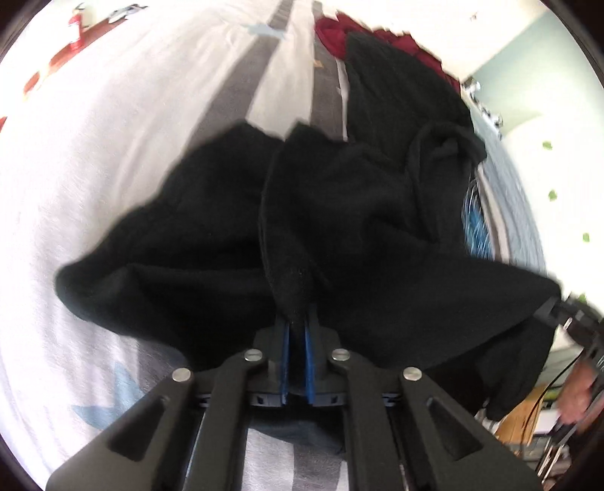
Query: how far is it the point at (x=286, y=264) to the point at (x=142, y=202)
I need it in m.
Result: approximately 0.111 m
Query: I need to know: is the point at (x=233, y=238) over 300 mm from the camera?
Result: nope
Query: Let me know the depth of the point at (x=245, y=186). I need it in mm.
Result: approximately 154 mm
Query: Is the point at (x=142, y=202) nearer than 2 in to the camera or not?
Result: nope
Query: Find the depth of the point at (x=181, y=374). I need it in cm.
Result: approximately 6.4 cm
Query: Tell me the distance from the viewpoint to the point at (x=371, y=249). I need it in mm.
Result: approximately 155 mm
